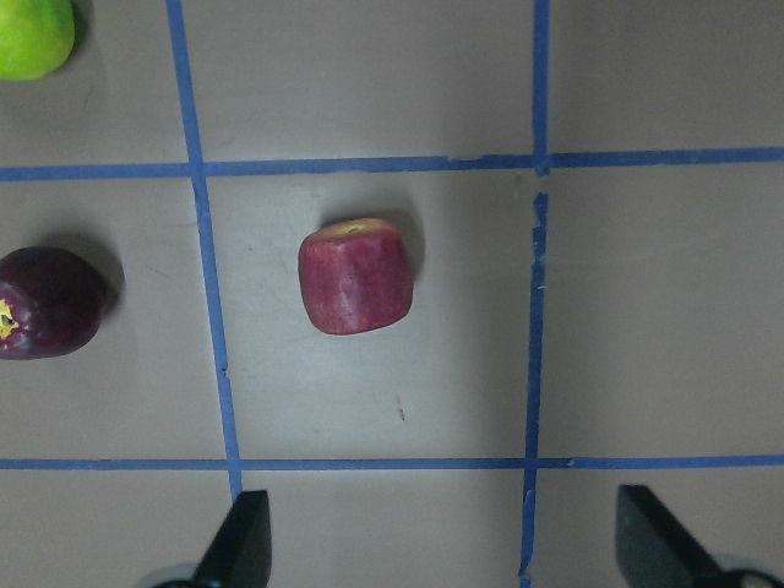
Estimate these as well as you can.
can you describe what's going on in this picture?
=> a pale grey surface is split into a grid with blue lines, and a red apple-like object sits in the middle square. there's a dark purple rounded object at the left edge and part of a bright green one in the top left corner. two dark gripper fingers poke in from the bottom.
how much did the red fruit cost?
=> can't tell from the photo
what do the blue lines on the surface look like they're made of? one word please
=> tape
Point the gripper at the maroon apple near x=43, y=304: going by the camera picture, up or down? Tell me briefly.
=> Up, toward the maroon apple near x=43, y=304.
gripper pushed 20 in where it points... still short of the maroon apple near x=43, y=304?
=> no
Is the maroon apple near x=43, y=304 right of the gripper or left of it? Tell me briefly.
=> left
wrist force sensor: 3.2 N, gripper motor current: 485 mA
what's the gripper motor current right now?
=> the gripper motor current is 485 mA.
